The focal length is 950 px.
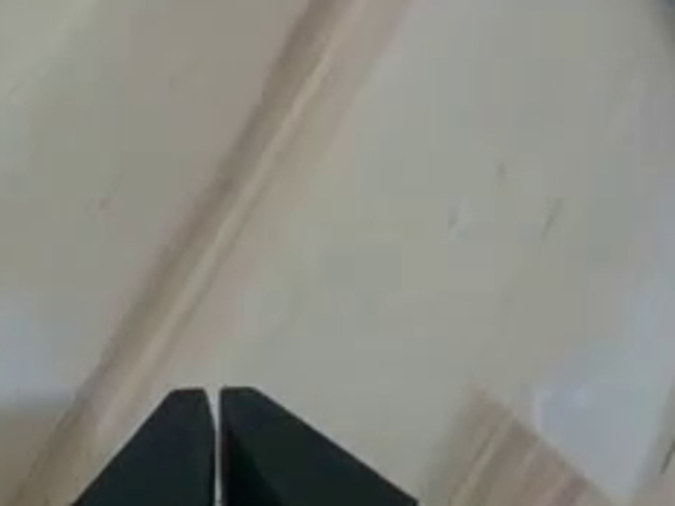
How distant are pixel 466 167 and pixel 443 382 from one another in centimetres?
3.8

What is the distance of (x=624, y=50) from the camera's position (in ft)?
0.667

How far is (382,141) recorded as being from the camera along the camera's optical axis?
0.164 m

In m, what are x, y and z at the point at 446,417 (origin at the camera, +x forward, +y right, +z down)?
(0.163, 0.017, 0.027)

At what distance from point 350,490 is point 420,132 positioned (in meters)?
0.099

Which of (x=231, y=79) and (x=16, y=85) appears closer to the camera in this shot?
(x=16, y=85)

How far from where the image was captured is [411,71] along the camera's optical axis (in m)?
0.171

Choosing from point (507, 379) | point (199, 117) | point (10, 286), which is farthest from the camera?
point (507, 379)

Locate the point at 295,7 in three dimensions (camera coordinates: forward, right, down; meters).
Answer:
(0.158, -0.008, -0.041)

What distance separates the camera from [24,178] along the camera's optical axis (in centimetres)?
12.6

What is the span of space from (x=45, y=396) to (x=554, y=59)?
0.119m

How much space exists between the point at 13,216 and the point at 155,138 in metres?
0.026

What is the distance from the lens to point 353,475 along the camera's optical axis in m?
0.083

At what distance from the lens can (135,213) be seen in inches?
5.34

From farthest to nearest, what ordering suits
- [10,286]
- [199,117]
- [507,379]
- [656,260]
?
[656,260] → [507,379] → [199,117] → [10,286]

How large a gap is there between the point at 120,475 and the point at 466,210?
106 millimetres

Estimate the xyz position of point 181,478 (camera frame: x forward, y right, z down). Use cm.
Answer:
(7.9, -1.3, 1.9)

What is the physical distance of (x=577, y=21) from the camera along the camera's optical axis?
0.646ft

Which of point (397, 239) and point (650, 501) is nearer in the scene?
point (397, 239)

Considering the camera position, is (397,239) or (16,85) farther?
(397,239)

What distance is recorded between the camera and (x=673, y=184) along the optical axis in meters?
0.205

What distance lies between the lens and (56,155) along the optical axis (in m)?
0.130
